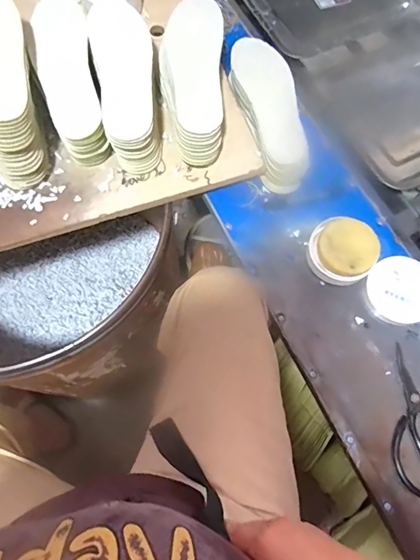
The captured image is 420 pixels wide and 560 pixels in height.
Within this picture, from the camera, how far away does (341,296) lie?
612 millimetres

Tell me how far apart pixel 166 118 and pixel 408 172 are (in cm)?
40.8

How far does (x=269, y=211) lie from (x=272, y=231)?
39 millimetres

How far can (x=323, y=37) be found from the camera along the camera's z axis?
738mm

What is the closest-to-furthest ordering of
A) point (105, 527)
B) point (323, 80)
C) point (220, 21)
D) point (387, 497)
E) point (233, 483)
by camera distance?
1. point (105, 527)
2. point (233, 483)
3. point (387, 497)
4. point (220, 21)
5. point (323, 80)

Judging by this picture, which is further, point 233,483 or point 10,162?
point 10,162

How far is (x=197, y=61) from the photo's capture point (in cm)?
61.4

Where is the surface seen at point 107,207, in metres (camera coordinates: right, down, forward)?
(-0.157, -0.112, 0.611)

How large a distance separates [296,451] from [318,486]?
9.6cm

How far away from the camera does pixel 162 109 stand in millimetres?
653

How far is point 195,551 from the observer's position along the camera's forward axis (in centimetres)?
21.8

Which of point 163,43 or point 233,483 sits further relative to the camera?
point 163,43

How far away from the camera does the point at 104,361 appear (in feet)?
2.426

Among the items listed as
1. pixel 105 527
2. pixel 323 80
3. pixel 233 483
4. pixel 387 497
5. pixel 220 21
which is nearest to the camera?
pixel 105 527

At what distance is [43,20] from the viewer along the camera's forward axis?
0.579 m

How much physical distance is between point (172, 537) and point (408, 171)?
633 mm

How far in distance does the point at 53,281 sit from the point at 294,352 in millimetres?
725

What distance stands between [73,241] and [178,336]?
2.033ft

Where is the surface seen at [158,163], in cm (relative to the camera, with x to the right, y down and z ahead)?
(-8.0, -18.4, 62.1)

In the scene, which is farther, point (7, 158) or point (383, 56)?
point (383, 56)

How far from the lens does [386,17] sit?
2.497ft

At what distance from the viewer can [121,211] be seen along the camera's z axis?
0.613m

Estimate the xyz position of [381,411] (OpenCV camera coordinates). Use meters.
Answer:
(0.242, 0.185, 0.564)
